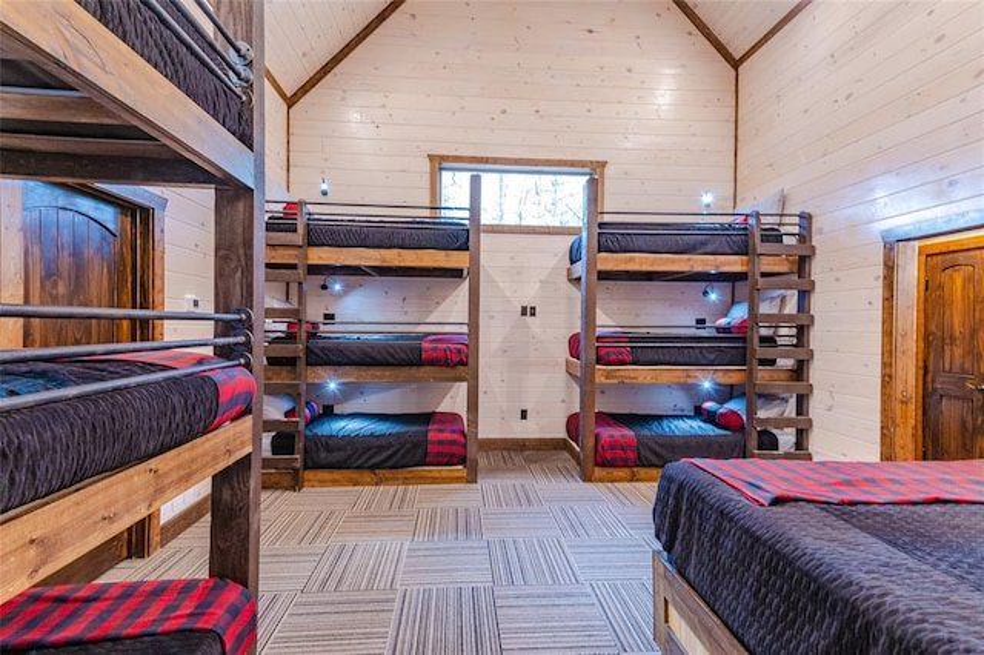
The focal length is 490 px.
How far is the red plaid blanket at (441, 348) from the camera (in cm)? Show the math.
Opposite edges: (420, 350), (468, 350)
True span: about 36.1 cm
Apparent span = 468 - 420 = 48 px
Distance from the camera = focal length * true span / apparent span = 490 * 36.1 / 48 = 368.5 cm
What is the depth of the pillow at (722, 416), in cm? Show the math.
Opposite edges: (700, 414), (744, 417)
True span: about 36.6 cm
Apparent span = sqrt((744 - 700)^2 + (417 - 414)^2) = 44 px
Distance from the camera = focal length * true span / apparent span = 490 * 36.6 / 44 = 407.6 cm
